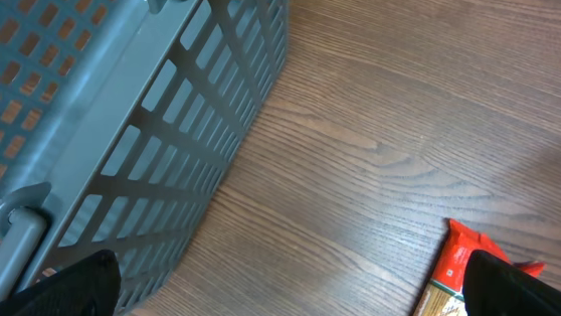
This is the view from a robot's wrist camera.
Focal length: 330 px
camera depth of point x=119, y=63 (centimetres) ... 14.0
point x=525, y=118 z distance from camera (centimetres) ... 35.5
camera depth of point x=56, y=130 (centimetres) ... 38.8
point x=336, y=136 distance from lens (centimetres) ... 38.0
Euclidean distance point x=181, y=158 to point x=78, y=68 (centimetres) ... 25.3
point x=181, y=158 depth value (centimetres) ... 22.8
